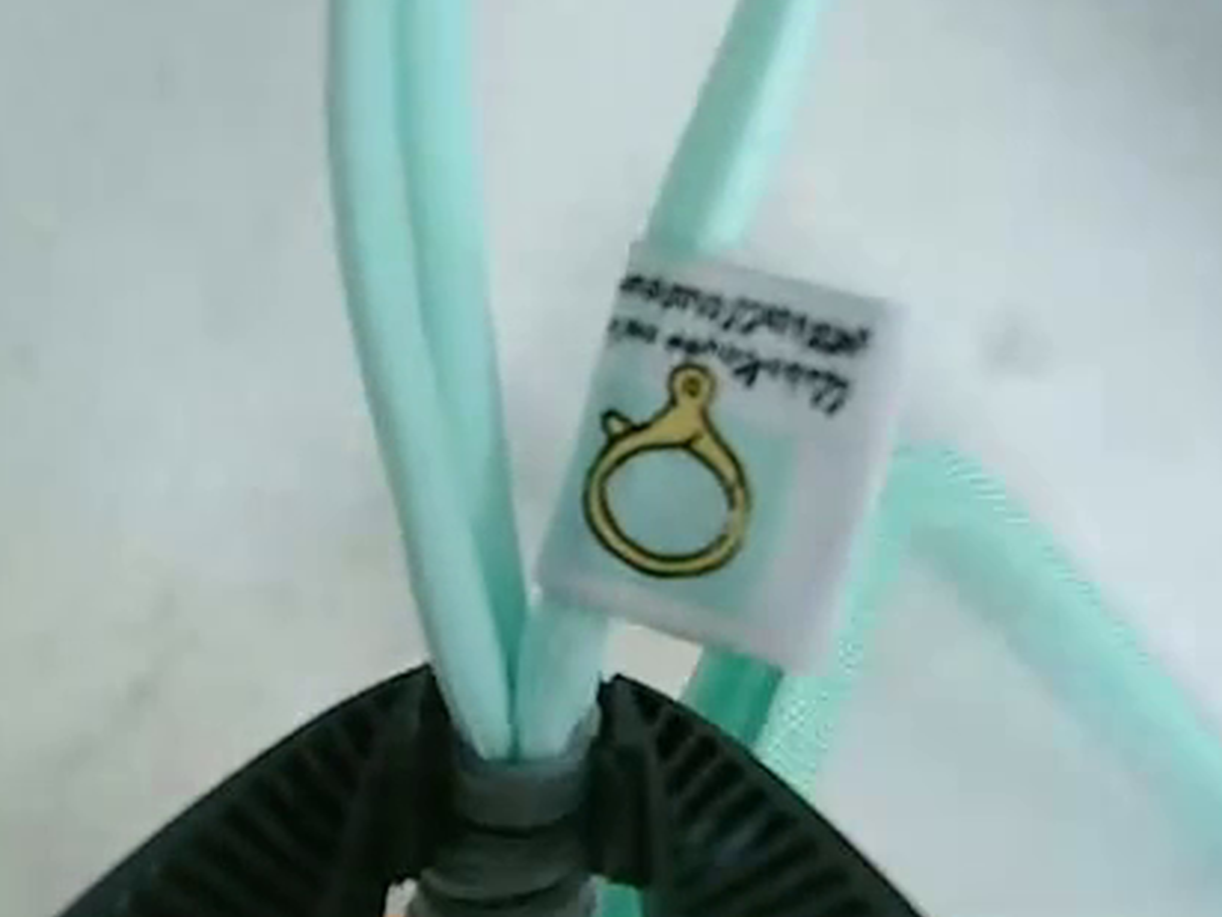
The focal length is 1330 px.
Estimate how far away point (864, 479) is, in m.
0.106
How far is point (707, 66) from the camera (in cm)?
30.0
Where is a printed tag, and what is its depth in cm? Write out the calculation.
Location: (745, 390)
Endpoints: (678, 633), (780, 276)
Span in the image = sqrt((780 - 678)**2 + (633 - 276)**2) = 371 px
Real span ~ 3.1 cm
Distance from the camera = focal length * real span / span in the image = 1330 * 3.1 / 371 = 11.1 cm
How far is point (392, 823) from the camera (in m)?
0.114
